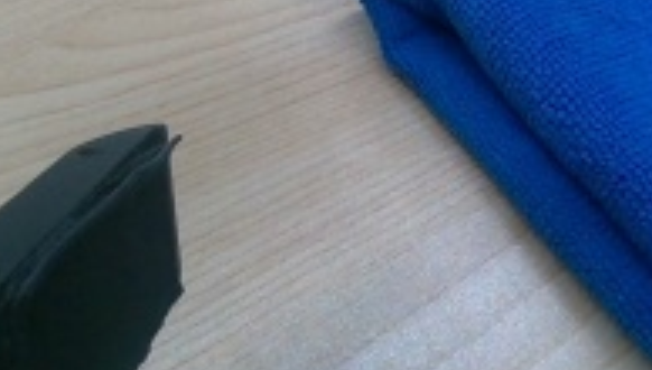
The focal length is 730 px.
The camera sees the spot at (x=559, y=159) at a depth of 5.7 in.
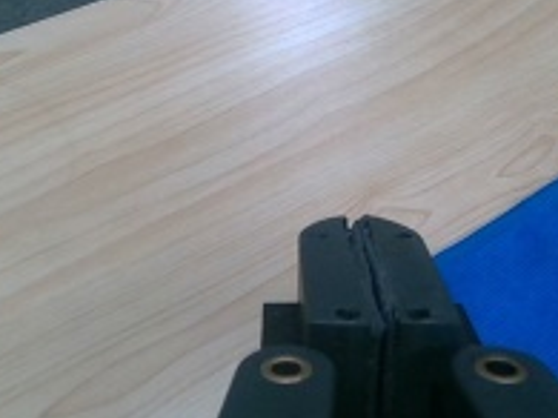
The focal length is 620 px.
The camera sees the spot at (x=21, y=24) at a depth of 46.7 in.
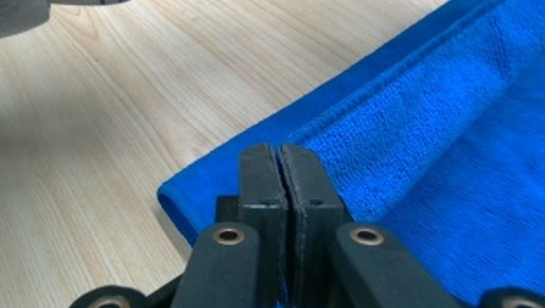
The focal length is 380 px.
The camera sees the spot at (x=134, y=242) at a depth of 6.9 in.
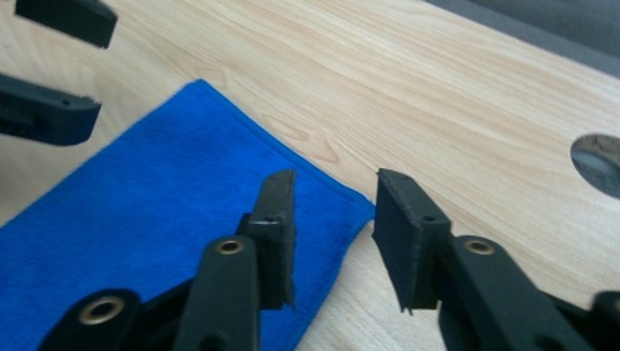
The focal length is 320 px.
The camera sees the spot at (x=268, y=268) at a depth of 3.0 in.
